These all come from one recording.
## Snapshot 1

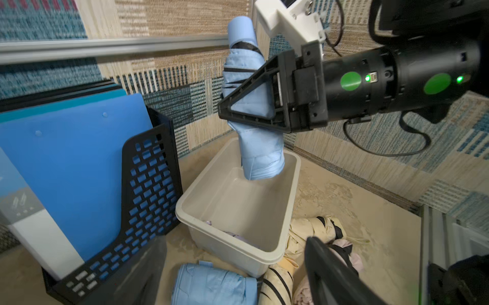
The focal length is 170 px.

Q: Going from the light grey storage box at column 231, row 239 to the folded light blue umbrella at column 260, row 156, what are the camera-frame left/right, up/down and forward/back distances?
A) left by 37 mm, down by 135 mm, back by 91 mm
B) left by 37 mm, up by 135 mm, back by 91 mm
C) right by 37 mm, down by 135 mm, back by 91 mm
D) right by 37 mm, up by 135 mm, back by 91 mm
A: D)
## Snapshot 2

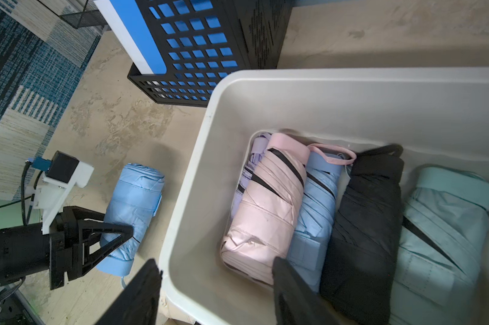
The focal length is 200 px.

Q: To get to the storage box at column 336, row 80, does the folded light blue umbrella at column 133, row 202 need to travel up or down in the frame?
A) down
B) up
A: B)
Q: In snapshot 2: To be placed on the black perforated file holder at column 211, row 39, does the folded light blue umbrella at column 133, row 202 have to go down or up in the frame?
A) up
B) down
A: A)
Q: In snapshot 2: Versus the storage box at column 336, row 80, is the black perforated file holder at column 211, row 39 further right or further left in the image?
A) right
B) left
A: B)
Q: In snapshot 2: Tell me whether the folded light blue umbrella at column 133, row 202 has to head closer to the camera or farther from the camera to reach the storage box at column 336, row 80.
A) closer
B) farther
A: A)
